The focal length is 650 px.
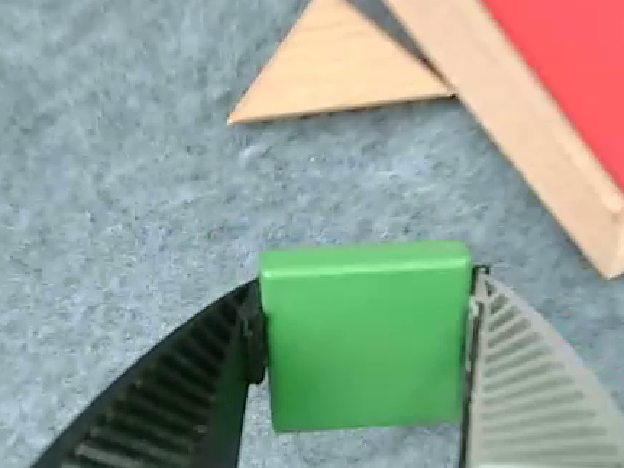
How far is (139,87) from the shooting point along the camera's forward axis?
5.71 inches

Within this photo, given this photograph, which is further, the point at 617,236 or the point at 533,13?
the point at 617,236

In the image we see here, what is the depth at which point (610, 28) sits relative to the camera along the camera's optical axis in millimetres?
128

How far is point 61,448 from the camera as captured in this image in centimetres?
8.6

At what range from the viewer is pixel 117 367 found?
0.602 feet

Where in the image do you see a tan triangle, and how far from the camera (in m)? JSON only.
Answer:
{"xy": [336, 61], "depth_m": 0.131}

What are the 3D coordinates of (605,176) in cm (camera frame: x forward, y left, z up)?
(14.6, -6.6, 1.3)

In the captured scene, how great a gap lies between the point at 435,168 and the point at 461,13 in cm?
3.8

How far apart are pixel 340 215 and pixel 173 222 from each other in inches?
1.63

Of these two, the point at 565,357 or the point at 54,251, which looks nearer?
the point at 565,357

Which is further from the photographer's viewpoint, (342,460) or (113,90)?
(342,460)

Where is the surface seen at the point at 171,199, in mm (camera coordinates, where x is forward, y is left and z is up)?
(159, 34, 8)

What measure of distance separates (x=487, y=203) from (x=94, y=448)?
0.347 ft

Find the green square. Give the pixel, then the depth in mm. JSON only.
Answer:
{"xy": [364, 355], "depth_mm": 123}

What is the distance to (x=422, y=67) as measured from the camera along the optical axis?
133 millimetres

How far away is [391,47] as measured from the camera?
130 mm

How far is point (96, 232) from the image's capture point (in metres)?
0.163

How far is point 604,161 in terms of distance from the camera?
0.465ft
